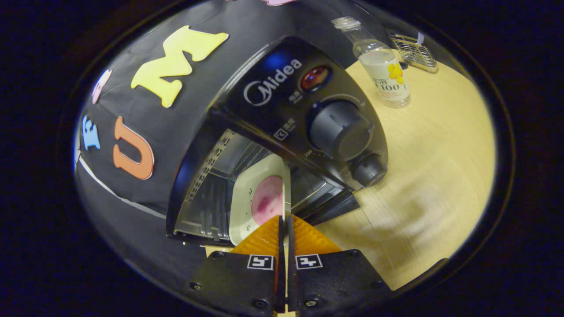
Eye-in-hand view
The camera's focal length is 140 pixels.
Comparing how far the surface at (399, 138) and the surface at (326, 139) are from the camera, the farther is the surface at (399, 138).
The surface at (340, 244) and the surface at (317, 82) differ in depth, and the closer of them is the surface at (317, 82).
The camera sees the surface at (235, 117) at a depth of 60 mm.
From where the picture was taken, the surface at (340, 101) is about 66 mm away.
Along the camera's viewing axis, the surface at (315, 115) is 70 mm out.
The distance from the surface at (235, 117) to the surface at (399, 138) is 218 mm.
